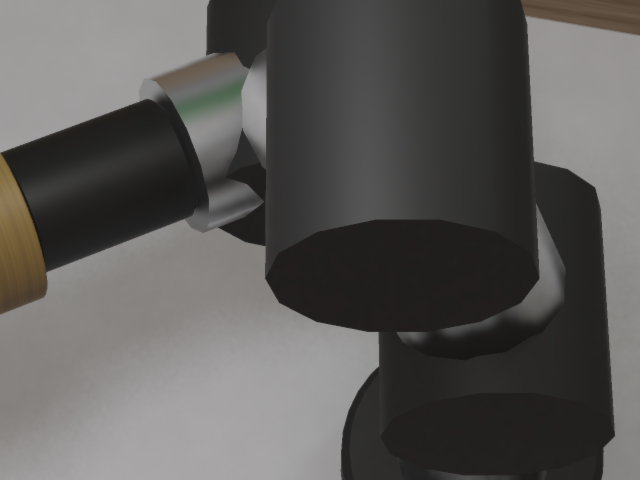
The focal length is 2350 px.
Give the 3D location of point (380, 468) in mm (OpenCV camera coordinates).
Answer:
(29, 110, 1132)

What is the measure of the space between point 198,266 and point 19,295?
0.684 feet

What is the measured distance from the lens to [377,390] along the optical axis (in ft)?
3.772

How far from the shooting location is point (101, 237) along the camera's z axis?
103.6 centimetres

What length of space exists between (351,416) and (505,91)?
13.63 inches

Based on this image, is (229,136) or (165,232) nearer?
(229,136)

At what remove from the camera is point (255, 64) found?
3.408 feet

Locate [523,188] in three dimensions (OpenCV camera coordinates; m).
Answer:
(0.071, -0.018, 0.824)

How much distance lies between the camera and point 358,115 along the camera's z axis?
811 millimetres

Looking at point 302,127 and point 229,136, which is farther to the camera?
point 229,136

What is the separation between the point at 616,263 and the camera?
121.8 cm

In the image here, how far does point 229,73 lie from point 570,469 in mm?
259

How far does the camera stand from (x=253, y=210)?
106.9 cm

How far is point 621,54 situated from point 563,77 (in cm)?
3.5

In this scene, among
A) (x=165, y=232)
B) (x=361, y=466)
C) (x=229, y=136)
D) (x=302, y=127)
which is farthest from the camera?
(x=165, y=232)

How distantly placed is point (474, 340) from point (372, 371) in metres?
0.270

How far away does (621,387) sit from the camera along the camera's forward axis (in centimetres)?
118.8

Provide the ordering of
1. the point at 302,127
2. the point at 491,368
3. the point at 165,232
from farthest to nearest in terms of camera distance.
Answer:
the point at 165,232, the point at 491,368, the point at 302,127

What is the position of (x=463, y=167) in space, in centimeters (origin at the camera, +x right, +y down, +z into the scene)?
(4.9, -2.5, 80.5)

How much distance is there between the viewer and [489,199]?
80.4 centimetres

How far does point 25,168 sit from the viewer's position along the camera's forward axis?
1.022 metres

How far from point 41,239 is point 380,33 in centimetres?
25.3
